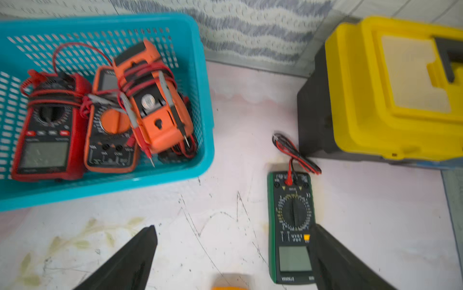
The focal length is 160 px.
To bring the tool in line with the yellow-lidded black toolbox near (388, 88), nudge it right.
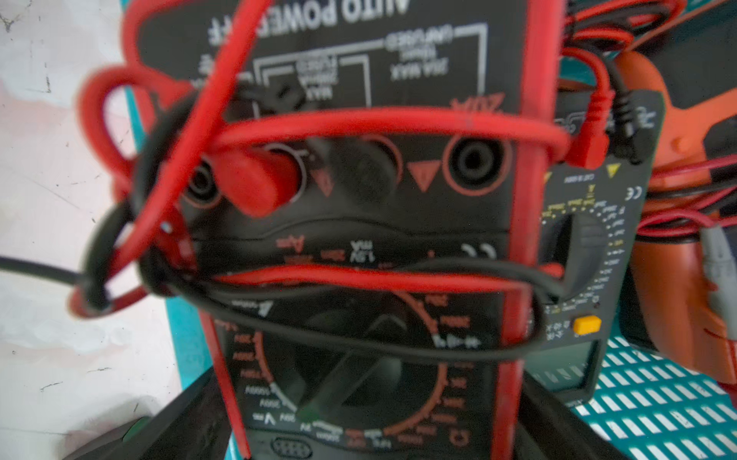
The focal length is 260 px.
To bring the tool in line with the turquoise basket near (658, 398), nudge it right.
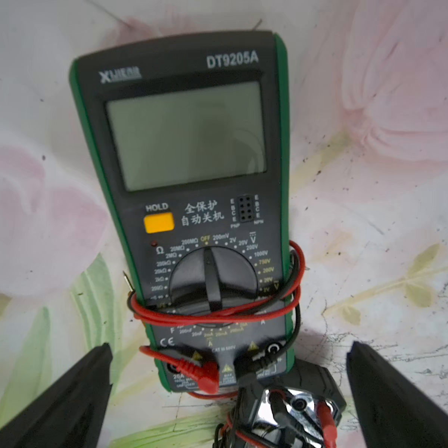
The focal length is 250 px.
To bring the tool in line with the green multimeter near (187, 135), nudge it left.
